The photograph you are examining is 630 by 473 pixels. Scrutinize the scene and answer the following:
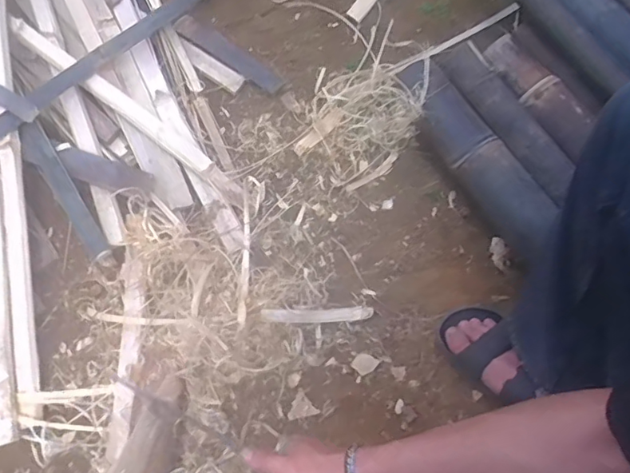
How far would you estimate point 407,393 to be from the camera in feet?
2.44

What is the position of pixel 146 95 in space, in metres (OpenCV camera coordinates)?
(-0.284, -0.238, 0.908)

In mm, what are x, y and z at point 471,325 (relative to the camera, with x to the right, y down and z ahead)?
(221, 126, 740)

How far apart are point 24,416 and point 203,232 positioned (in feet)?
1.16

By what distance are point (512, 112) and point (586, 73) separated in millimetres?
118

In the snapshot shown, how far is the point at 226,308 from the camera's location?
2.590 feet

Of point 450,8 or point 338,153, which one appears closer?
point 338,153

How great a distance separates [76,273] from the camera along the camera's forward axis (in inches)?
34.13

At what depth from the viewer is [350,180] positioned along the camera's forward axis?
872 mm

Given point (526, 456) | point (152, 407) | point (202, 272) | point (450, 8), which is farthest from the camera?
point (450, 8)

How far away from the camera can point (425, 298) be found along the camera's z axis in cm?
80.7

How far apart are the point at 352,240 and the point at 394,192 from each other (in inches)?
4.25

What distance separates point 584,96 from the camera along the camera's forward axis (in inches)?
31.33

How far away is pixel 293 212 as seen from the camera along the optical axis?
86.0cm

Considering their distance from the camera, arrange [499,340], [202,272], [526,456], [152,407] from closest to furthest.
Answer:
[526,456]
[152,407]
[499,340]
[202,272]

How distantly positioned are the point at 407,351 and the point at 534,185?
1.000 ft

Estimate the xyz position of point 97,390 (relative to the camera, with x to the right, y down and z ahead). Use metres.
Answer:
(-0.313, 0.221, 0.776)

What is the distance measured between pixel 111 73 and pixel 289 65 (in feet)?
1.00

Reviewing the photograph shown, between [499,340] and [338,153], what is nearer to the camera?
[499,340]

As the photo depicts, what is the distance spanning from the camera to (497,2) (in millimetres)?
989

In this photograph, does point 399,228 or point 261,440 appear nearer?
point 261,440

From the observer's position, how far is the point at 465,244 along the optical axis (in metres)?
0.81

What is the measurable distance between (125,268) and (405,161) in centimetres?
47.9
